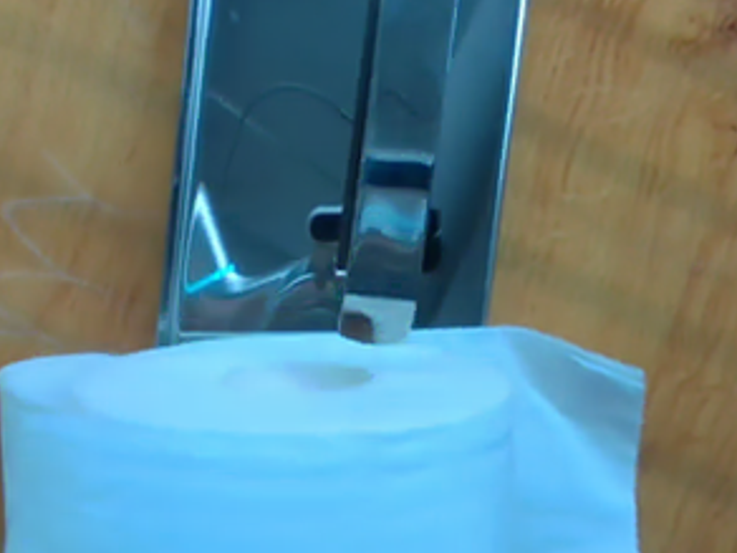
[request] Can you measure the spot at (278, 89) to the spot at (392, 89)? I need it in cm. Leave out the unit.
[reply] 7.4
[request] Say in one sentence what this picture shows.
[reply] A white paper roll sits in front of a shiny metal object with a raised strip along it, against a wood-grain surface.
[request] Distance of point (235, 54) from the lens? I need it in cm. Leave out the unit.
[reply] 33.6
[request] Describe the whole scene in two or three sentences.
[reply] A roll of white paper fills the lower part of the view, with a loose flap of paper sticking out on the right. Above it is a shiny, dark silver metal object with a raised metal strip running along it and a dark slot behind the strip. The background is a light brown wood-grain surface with some pale scribbled marks on the left.
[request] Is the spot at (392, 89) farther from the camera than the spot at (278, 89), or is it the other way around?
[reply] spot at (278, 89)
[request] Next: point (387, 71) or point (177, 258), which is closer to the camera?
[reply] point (387, 71)
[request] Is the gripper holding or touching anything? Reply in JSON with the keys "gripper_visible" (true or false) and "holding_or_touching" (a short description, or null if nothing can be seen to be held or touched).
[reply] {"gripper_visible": false, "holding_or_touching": null}
